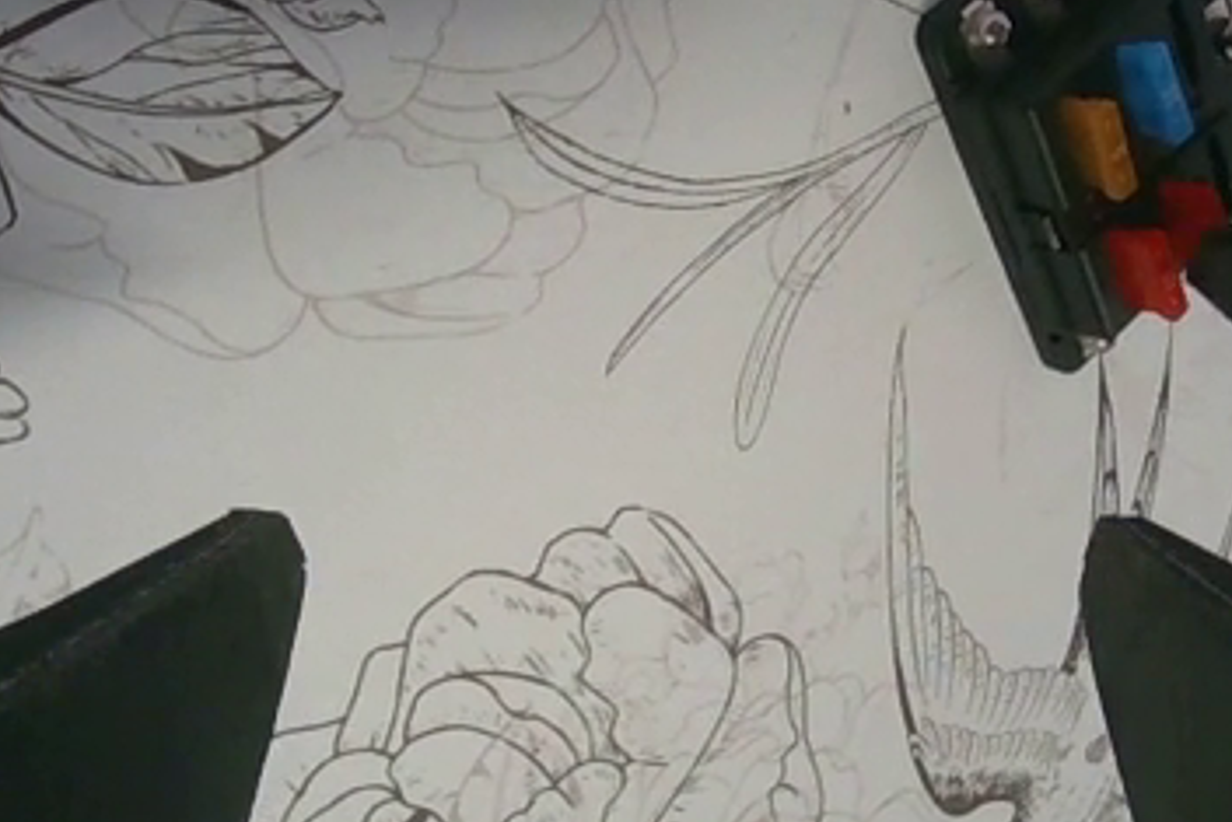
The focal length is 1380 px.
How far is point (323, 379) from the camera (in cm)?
19.9
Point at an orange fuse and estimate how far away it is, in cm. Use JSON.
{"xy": [1090, 124], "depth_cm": 23.3}
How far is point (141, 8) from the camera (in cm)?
17.1
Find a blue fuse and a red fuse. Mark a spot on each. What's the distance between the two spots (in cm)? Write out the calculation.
Blue fuse: at (1153, 82), depth ≈ 23.7 cm
Red fuse: at (1142, 264), depth ≈ 25.1 cm
Difference across the image ≈ 3.1 cm
Depth difference = 25.1 − 23.7 = 1.4 cm
Total distance = √(difference across the image² + depth difference²) = √(3.1² + 1.4²) = 3.4 cm
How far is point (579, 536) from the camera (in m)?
0.23
